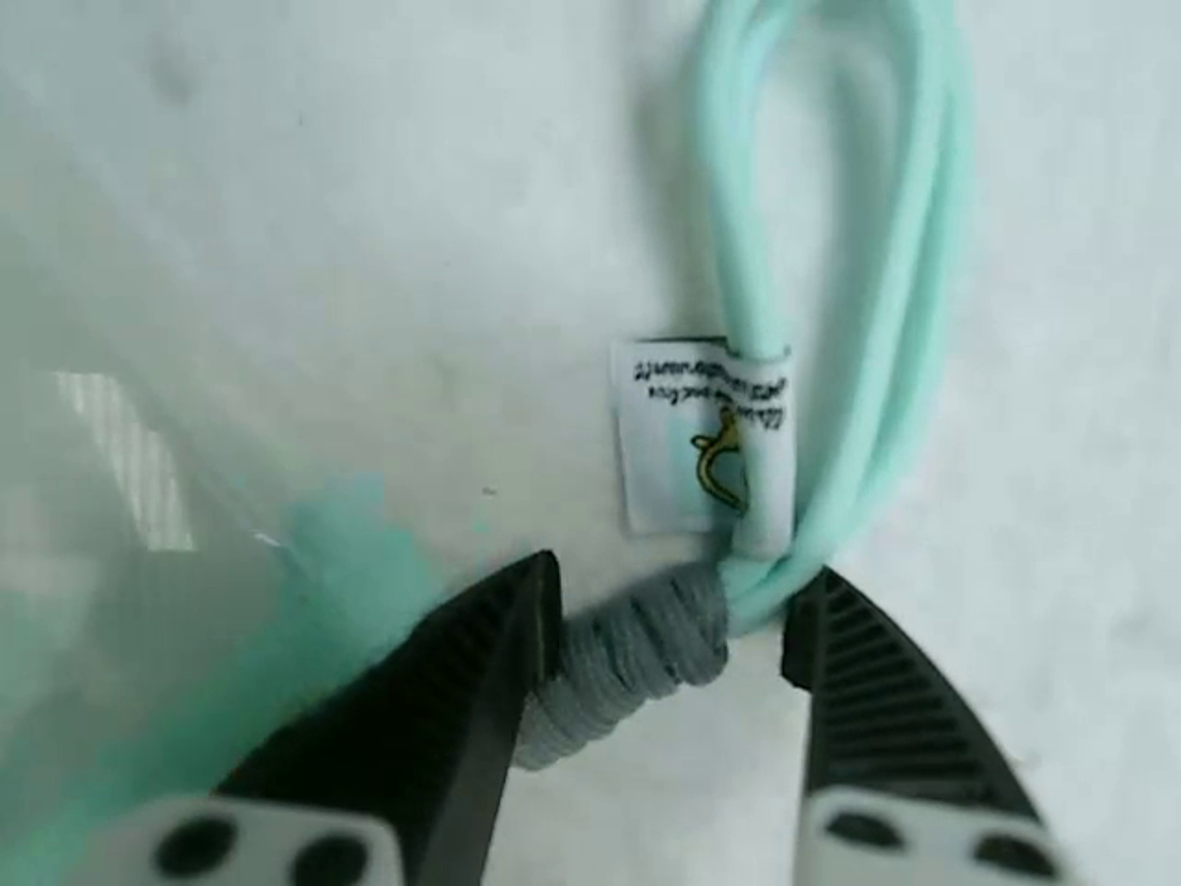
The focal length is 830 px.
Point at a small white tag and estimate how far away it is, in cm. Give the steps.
Pixel: (707, 416)
Edges: (703, 340), (703, 530)
Size in pixels = 530 - 340 = 190 px
Physical size ~ 3.3 cm
Depth = focal length * physical size / size in pixels = 830 * 3.3 / 190 = 14.4 cm
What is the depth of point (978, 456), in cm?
13.7
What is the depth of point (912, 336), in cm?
13.1
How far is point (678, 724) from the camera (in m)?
0.15
